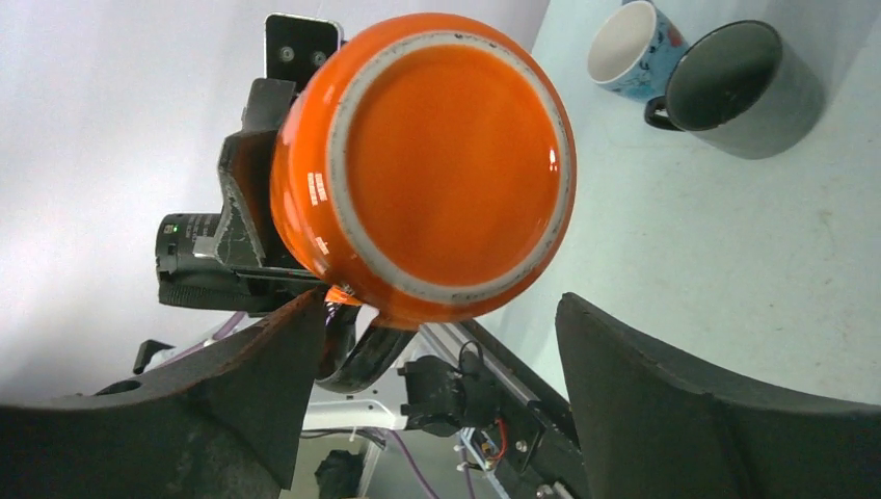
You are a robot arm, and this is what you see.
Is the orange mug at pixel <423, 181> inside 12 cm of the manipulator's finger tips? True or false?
true
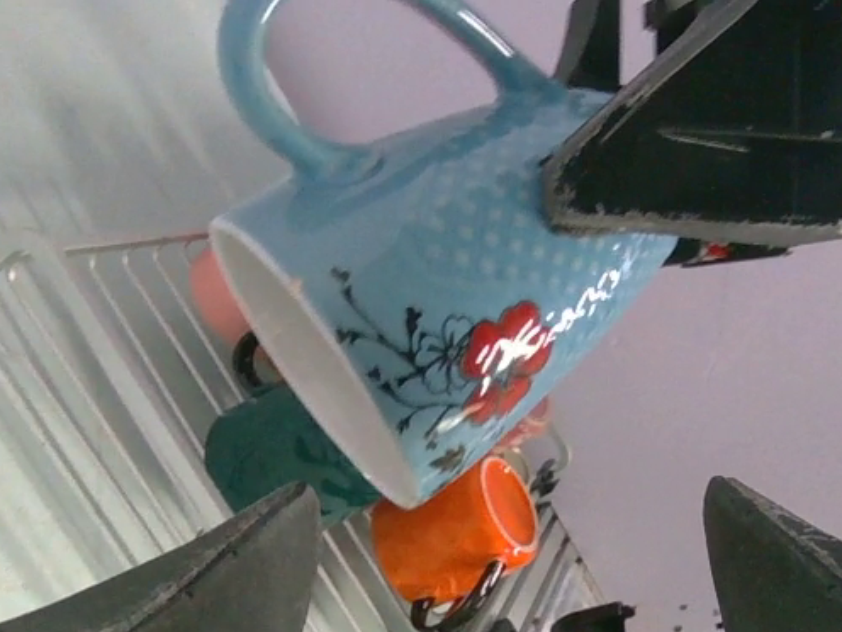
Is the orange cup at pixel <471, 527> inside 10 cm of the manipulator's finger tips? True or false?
false
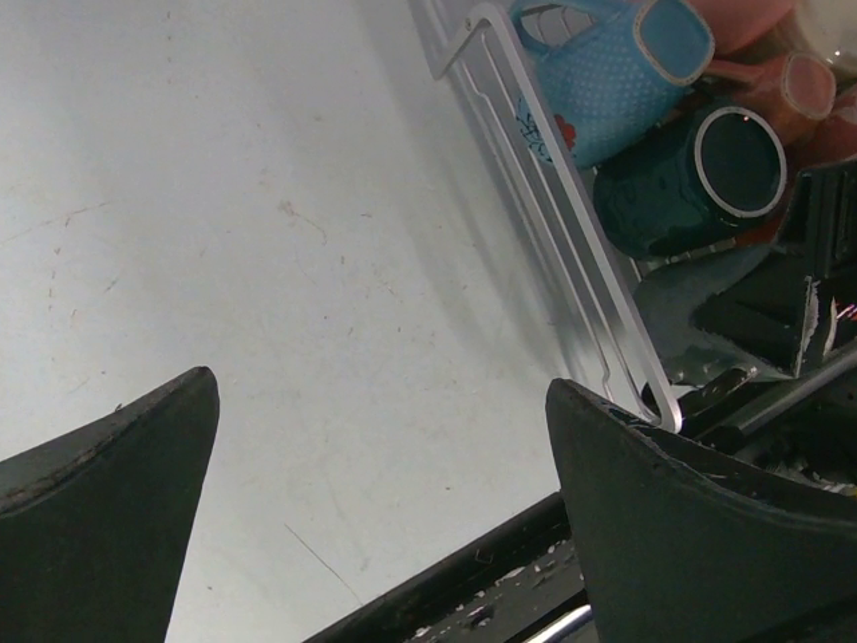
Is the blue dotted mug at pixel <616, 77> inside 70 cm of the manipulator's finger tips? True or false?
true
